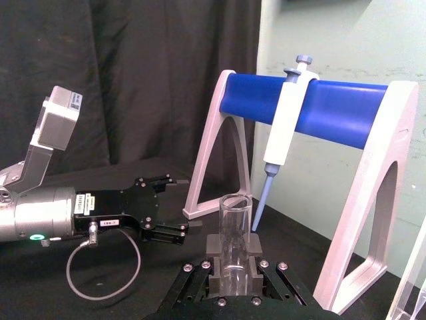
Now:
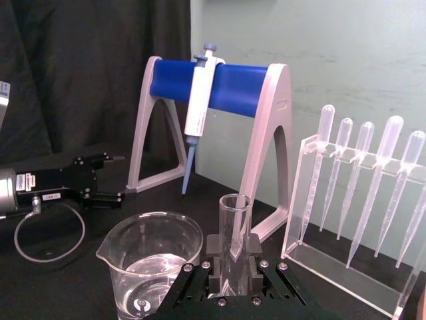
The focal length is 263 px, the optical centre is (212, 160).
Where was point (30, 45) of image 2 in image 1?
[102, 57]
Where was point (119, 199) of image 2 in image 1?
[182, 234]
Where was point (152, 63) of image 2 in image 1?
[225, 76]
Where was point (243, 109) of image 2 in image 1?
[342, 136]
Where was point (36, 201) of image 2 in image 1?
[93, 228]
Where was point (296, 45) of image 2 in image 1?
[386, 61]
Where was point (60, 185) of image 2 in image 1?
[120, 211]
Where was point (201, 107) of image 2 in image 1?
[287, 130]
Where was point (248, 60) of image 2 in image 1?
[322, 77]
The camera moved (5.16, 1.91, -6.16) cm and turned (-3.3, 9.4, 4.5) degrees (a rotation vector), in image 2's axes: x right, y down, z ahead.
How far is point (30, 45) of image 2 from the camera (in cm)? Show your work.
Same point in image 1: (102, 57)
Lens distortion: small
Corrected for the turn = (102, 57) rotated by (3.3, -9.4, -4.5) degrees = (34, 40)
Disparity in y = 40 - 45 = -5 px, too small to triangulate
Estimated depth: about 62.1 cm
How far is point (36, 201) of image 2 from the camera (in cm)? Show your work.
Same point in image 1: (93, 228)
Lens distortion: small
Corrected for the turn = (93, 228) rotated by (3.3, -9.4, -4.5) degrees = (45, 229)
Disparity in y = 229 - 201 = 28 px
Pixels from centre = 229 - 160 = 69 px
Depth = (focal length * move down - pixels from centre * move ahead) / disparity = (263 * 1.91 - 69 * (-6.16)) / 28 = (502.33 - (-425.04)) / 28 = 927.37 / 28 = 33.1 cm
